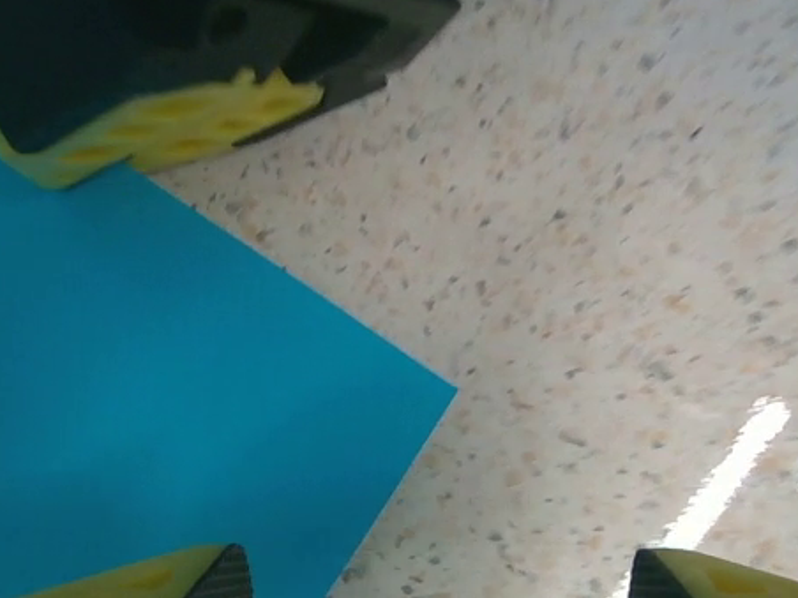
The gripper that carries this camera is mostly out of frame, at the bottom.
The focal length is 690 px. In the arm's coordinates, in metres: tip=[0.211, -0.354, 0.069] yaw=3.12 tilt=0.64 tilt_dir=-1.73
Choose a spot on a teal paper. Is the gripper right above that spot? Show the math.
Teal paper: at (105, 390)
Where the gripper would land: (413, 527)
Offset right in the image: about -0.066 m
Offset up in the image: about 0.029 m
Image right, in the arm's axes = (cos(yaw), sin(yaw)) = (cos(3.12), sin(3.12)) = (-1.000, 0.022)
Image up, in the arm's axes = (-sin(yaw), cos(yaw)) = (-0.022, -1.000)
Move = offset right * image right + offset up * image up = -0.066 * (-1.000, 0.022) + 0.029 * (-0.022, -1.000) = (0.065, -0.030) m
Goal = tip + move = (0.211, -0.354) + (0.065, -0.030) = (0.276, -0.384) m
Distance to move = sqrt(0.065^2 + (-0.030)^2) = 0.072 m
Lined up (within 0.02 m)? 0.072 >= 0.02, so no
